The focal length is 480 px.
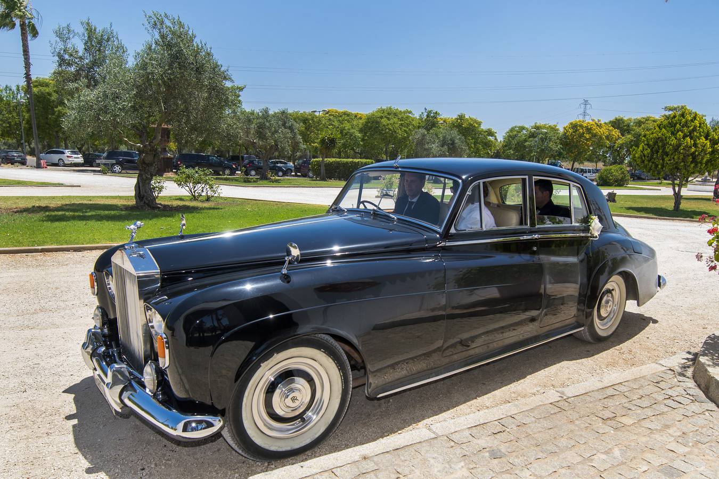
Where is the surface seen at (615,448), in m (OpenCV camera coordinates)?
(1.67, 1.36, 3.10)

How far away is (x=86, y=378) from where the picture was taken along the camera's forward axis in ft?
13.0

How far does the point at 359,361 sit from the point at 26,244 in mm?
8439

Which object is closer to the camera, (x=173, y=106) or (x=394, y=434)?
(x=394, y=434)

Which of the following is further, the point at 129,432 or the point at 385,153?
the point at 385,153

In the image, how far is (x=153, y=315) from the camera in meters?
2.71

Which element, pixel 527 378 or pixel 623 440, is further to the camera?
pixel 527 378

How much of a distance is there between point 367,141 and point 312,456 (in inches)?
1948

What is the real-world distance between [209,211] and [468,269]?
1290 centimetres

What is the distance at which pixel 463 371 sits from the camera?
11.8 feet

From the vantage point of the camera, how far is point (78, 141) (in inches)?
601

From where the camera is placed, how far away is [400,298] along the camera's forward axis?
315 cm

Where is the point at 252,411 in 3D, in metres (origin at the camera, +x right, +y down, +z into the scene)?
(-0.62, 0.99, 2.73)

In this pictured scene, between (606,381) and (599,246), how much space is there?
129 centimetres

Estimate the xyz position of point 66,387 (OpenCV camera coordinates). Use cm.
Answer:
(-232, 118, 378)

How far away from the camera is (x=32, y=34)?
3684 centimetres

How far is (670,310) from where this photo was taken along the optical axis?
20.3 feet

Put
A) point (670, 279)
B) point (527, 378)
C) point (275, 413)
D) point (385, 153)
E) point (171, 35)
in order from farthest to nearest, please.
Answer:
point (385, 153) > point (171, 35) > point (670, 279) > point (527, 378) > point (275, 413)

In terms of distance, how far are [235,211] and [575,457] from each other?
13367 mm

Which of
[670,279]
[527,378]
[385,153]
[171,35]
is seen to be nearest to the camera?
[527,378]

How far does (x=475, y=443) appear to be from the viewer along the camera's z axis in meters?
3.10

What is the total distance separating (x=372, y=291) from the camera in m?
3.05

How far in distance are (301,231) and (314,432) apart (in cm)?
142
